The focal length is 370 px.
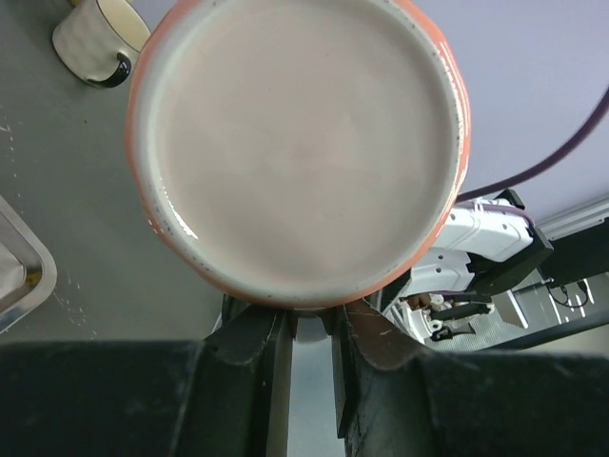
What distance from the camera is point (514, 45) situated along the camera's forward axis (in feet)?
1.999

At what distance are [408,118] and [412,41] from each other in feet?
0.047

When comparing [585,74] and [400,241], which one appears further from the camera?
[585,74]

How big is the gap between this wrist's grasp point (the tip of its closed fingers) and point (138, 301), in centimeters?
31.9

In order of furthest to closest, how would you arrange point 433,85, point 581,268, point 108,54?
point 581,268, point 108,54, point 433,85

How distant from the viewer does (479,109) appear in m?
0.668

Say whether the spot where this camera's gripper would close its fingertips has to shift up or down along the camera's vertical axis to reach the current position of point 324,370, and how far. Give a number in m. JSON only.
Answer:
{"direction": "down", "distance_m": 0.259}

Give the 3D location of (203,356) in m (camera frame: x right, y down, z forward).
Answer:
(-0.011, 0.013, 0.037)

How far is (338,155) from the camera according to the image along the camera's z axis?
77 millimetres

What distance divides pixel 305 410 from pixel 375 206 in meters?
0.606

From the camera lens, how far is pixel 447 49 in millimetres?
74

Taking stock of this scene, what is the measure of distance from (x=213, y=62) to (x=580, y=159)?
0.829 m

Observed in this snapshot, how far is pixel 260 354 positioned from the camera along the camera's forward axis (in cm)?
6.5

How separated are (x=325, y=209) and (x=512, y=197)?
0.464m

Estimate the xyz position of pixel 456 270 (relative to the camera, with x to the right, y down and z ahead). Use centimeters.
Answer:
(18.8, 5.4, 47.6)

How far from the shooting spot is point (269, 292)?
8.7 cm

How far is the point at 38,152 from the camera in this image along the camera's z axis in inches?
14.55

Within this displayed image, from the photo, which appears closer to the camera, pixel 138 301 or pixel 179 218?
pixel 179 218

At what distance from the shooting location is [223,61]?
0.236ft

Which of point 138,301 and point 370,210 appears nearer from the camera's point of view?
point 370,210

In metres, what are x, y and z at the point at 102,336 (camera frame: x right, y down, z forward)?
(-0.195, 0.101, 0.346)

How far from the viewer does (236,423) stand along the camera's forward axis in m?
0.052

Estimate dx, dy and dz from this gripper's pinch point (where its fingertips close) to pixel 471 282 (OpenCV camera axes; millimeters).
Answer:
(213, 51, 338)

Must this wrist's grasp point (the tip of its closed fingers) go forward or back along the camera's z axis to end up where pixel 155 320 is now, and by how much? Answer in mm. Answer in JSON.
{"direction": "forward", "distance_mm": 262}

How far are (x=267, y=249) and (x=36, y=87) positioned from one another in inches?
18.01

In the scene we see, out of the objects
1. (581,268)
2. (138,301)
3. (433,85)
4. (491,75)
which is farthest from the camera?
(581,268)

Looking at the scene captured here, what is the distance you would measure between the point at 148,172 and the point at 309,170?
34mm
